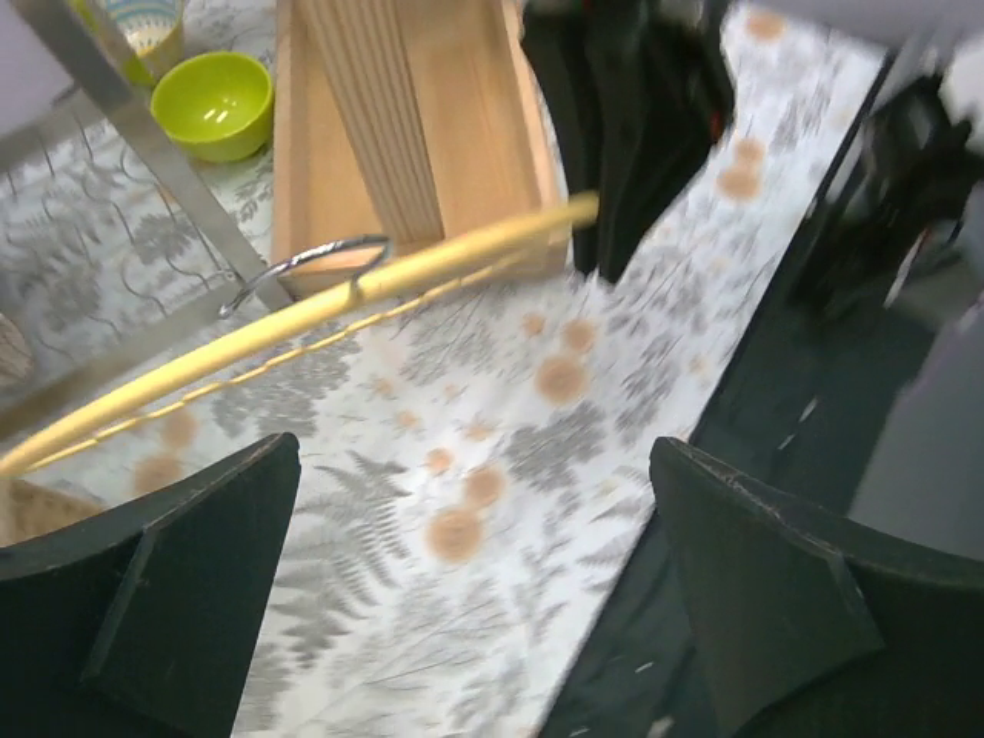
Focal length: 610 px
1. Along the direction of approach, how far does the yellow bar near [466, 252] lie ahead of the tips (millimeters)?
Roughly 113 mm.
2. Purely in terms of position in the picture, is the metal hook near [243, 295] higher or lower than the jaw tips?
Higher.
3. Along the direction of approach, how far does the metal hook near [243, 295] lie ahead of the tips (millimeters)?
Roughly 243 mm.
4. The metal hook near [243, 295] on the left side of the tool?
yes
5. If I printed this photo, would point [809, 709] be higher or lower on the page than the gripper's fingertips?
Lower.
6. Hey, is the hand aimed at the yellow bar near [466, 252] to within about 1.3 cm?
no
